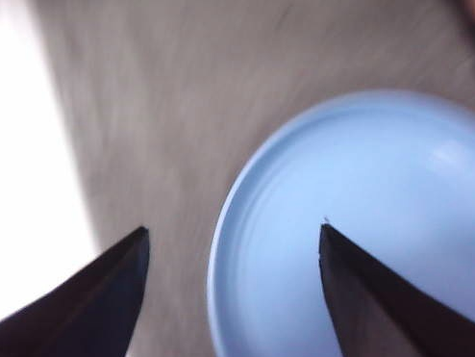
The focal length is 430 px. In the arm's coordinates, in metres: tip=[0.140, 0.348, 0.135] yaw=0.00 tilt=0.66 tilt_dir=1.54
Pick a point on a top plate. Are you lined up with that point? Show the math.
Top plate: at (425, 186)
Where the gripper would land, going straight down: (227, 252)
Offset right in the picture ≈ 0.113 m
Offset up in the picture ≈ 0.039 m
Picture right, in the arm's axes = (cos(yaw), sin(yaw)) = (cos(0.00), sin(0.00)) = (1.000, 0.000)
Picture up, in the arm's axes = (-sin(yaw), cos(yaw)) = (0.000, 1.000)
Move = offset right × picture right + offset up × picture up = 0.113 × (1.000, 0.000) + 0.039 × (0.000, 1.000) = (0.113, 0.039) m
Target = tip + move = (0.140, 0.348) + (0.113, 0.039) = (0.253, 0.387) m
Distance to move = √(0.113² + 0.039²) = 0.120 m
Lined up (within 0.02 m)? 0.120 ≥ 0.02, so no
